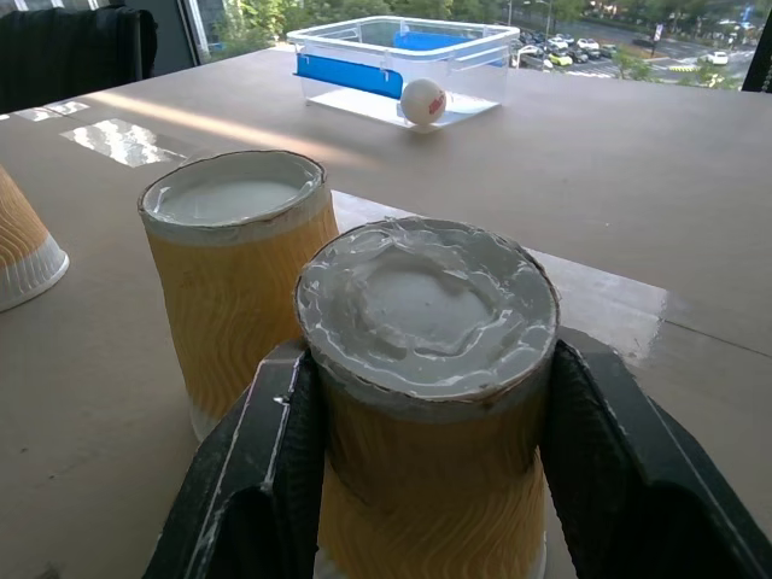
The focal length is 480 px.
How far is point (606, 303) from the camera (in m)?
0.21
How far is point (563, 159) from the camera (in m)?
0.35
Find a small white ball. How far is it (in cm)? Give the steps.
Location: (422, 99)
Edge pixels: (423, 79), (423, 126)
Size in pixels = 126 - 79 = 47 px
Physical size: about 3.8 cm
Distance = focal length * physical size / size in pixels = 480 * 3.8 / 47 = 38.8 cm
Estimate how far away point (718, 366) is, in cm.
18.1
